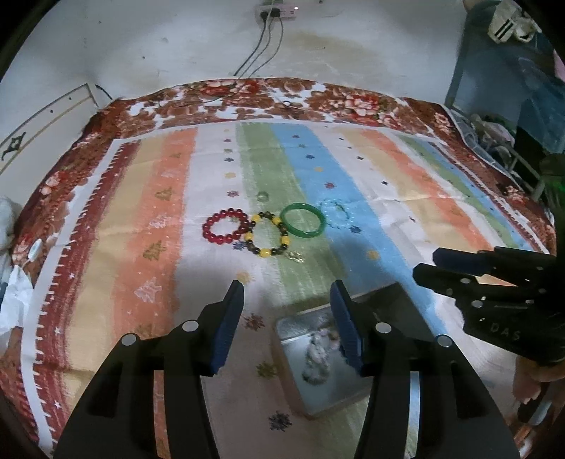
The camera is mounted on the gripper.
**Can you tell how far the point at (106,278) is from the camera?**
23.1 cm

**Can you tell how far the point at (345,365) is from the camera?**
20.0 cm

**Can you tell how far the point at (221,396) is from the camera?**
16.4 cm

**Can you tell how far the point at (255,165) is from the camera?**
45.1 cm

